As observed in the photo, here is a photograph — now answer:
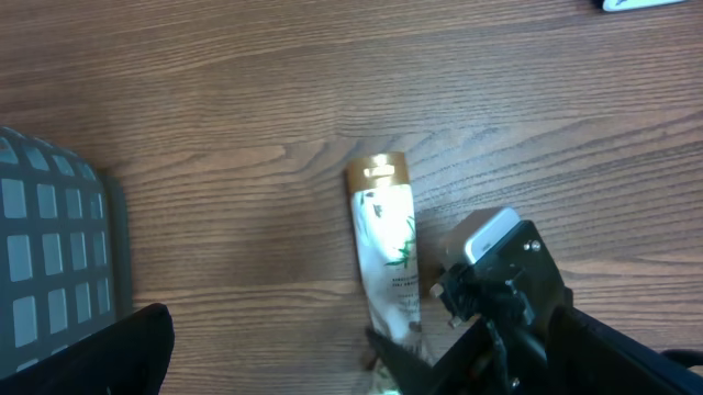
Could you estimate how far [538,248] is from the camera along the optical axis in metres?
0.176

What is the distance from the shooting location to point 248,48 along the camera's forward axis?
1.083 feet

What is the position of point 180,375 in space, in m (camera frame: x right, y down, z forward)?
(-0.154, 0.158, 0.316)

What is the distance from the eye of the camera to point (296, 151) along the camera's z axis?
32.1 centimetres

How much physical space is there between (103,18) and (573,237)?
0.479m

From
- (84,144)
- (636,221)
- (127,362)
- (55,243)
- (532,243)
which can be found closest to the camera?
(127,362)

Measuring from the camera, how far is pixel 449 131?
1.026 ft

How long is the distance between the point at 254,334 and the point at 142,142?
206mm

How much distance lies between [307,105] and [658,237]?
321 millimetres

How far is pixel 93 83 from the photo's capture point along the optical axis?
33.9 centimetres

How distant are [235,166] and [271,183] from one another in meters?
0.038

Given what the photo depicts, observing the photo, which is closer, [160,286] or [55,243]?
[55,243]

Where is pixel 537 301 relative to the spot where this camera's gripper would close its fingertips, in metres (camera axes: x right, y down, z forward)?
(0.091, 0.016, 0.078)

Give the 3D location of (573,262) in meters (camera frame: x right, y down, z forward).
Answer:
(0.186, 0.054, 0.299)

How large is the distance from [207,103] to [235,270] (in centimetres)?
15.6

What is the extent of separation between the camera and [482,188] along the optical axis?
0.308 m

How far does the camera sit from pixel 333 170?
1.042 ft

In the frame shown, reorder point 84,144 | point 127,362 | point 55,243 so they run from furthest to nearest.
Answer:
point 84,144
point 55,243
point 127,362

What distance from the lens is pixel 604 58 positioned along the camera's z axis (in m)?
0.307

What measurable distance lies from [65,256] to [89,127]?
0.157 metres

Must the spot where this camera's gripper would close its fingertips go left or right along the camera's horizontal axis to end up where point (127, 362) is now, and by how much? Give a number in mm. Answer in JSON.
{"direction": "left", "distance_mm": 48}

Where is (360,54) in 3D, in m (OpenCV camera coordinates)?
(0.007, -0.131, 0.322)

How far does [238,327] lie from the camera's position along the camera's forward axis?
0.315 metres

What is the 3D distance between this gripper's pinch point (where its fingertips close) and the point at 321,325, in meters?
0.230

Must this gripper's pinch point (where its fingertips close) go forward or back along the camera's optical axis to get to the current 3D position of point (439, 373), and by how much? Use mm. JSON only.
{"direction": "forward", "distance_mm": 92}

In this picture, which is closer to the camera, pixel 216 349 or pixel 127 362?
pixel 127 362
